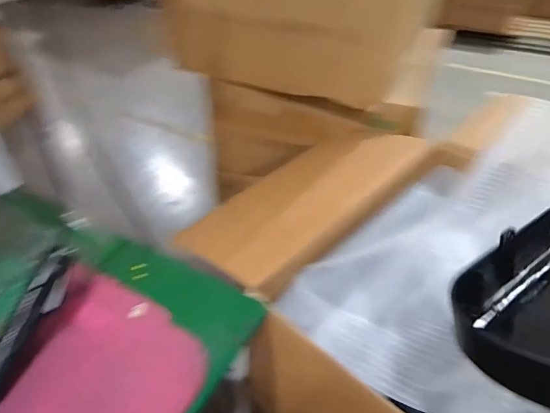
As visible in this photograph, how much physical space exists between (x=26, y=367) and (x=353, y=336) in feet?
1.447

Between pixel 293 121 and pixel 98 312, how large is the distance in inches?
26.97

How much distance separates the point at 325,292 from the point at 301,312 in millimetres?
53

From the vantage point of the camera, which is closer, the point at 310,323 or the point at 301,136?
the point at 310,323

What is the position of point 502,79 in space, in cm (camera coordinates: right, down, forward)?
(95.9, -52.2, 181.8)

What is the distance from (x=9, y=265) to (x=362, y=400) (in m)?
0.540

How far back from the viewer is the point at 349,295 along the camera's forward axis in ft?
2.064

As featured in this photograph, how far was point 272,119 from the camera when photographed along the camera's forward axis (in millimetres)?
1034

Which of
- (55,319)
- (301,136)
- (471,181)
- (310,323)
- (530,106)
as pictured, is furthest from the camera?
(301,136)

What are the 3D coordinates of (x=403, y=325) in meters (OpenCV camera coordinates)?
(0.187, 0.177, 0.575)

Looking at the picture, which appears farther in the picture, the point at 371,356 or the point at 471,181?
the point at 471,181

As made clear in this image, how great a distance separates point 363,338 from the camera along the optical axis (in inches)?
22.69

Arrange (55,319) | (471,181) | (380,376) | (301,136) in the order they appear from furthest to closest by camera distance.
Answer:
(301,136) > (471,181) > (380,376) > (55,319)

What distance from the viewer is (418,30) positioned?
1.115 m

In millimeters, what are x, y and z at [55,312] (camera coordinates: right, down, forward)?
(-281, 137, 474)

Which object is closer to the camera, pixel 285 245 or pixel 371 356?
pixel 371 356

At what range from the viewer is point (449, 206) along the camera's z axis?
667mm

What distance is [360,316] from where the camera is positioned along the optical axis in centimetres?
60.2

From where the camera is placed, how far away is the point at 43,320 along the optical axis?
1.518 ft

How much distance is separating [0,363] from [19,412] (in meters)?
0.061

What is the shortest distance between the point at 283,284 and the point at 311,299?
51 millimetres

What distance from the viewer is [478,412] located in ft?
1.499

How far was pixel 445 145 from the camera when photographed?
0.781 meters
